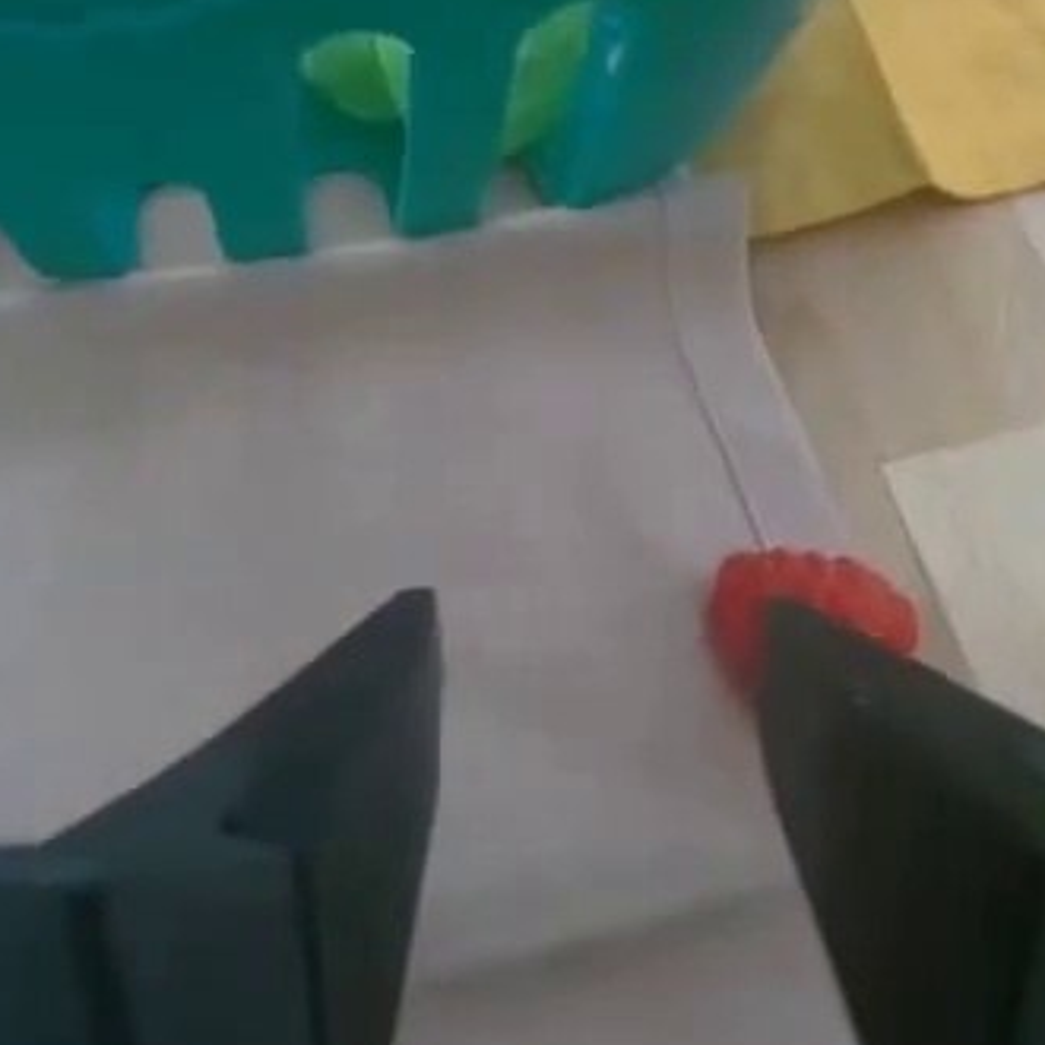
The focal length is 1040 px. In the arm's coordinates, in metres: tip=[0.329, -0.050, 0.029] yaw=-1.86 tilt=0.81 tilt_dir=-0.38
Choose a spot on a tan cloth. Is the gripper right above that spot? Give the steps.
Tan cloth: pixel (1030, 55)
Where the gripper would land: (538, 748)
Error right in the image ≈ 0.093 m
Error up in the image ≈ 0.127 m
Image right, in the arm's axes = (cos(yaw), sin(yaw)) = (cos(-1.86), sin(-1.86)) = (-0.285, -0.958)
Image up, in the arm's axes = (-sin(yaw), cos(yaw)) = (0.958, -0.285)
Move = error right × image right + error up × image up = 0.093 × (-0.285, -0.958) + 0.127 × (0.958, -0.285) = (0.095, -0.125) m
New position = tip + move = (0.329, -0.050) + (0.095, -0.125) = (0.424, -0.175) m
Length of the move = √(0.095² + (-0.125)²) = 0.157 m
Lined up (within 0.02 m)? 0.157 ≥ 0.02, so no
